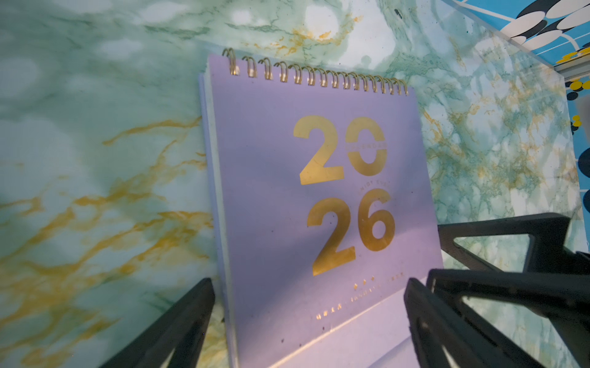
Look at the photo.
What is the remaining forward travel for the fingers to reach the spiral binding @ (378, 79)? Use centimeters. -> The remaining forward travel before the fingers are even with the spiral binding @ (378, 79) is 10.6 cm.
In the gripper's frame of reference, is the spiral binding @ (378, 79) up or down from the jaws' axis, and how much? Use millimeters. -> The up/down move of the end effector in its own frame that lines it up with the spiral binding @ (378, 79) is 76 mm up.
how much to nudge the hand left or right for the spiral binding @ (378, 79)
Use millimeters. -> Measured sideways from the fingers, the position of the spiral binding @ (378, 79) is 55 mm right.
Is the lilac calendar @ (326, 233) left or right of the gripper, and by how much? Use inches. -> To line the gripper up with the lilac calendar @ (326, 233), it needs to move 0.5 in right.
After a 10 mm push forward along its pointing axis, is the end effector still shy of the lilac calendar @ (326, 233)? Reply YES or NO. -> YES
